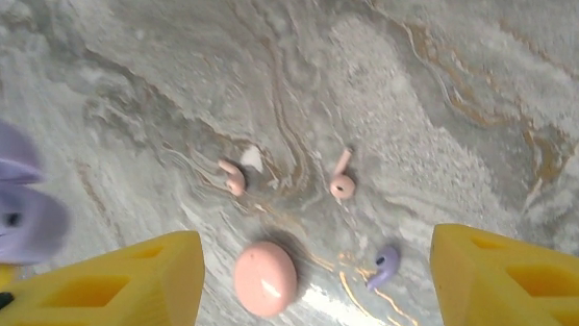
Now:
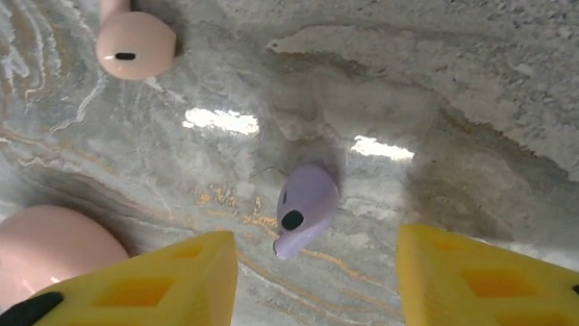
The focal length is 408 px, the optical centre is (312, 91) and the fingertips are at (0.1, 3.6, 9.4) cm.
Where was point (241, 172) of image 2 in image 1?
[361, 246]
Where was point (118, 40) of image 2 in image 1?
[338, 182]
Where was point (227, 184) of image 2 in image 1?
[353, 251]
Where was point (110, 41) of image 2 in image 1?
[336, 182]
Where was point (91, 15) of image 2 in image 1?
[326, 172]
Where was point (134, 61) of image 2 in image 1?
[341, 191]
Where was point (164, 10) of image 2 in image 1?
[353, 177]
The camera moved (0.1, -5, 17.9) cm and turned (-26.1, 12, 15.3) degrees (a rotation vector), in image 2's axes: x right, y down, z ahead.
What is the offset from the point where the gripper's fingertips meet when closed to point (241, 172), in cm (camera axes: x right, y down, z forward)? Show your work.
In image 1: (361, 246)
Lens distortion: small
Corrected for the turn = (361, 246) rotated by (26.1, -12, -15.3) degrees = (287, 48)
Parallax in y = 48 - 172 = -124 px
Pixels from centre = 48 - 91 = -43 px
Depth = (focal length × move down - pixels from centre × move ahead) / parallax = (408 × (-5) - (-43) × 17.9) / (-124) = (-2040 - (-769.7)) / (-124) = -1270.3 / (-124) = 10.2 cm
Right of the camera = (x - centre x) × depth / focal length = (241 - 312) × 10.2 / 408 = -1.8 cm
Down from the camera = (y - centre y) × depth / focal length = (172 - 91) × 10.2 / 408 = 2.0 cm
From the fingertips = (right, down, depth) - fingertips = (-1.8, 2.0, 10.2) - (0.1, 3.6, 9.4) = (-1.9, -1.6, 0.8) cm
Is that point where the fingertips would close? maybe
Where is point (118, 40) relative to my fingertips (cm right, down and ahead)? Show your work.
In image 1: (338, 182)
Lens distortion: small
Corrected for the turn = (338, 182) rotated by (26.1, -12, -15.3) degrees = (250, -4)
Parallax in x = 250 - 118 = 132 px
Pixels from centre = 250 - 312 = -62 px
Depth = (focal length × move right - pixels from centre × move ahead) / parallax = (408 × 0.1 - (-62) × 17.9) / 132 = (40.8 - (-1109.8)) / 132 = 1150.6 / 132 = 8.7 cm
Right of the camera = (x - centre x) × depth / focal length = (118 - 312) × 8.7 / 408 = -4.1 cm
Down from the camera = (y - centre y) × depth / focal length = (40 - 91) × 8.7 / 408 = -1.1 cm
From the fingertips = (right, down, depth) - fingertips = (-4.1, -1.1, 8.7) - (0.1, 3.6, 9.4) = (-4.2, -4.7, -0.7) cm
Is that point where the fingertips would close? no
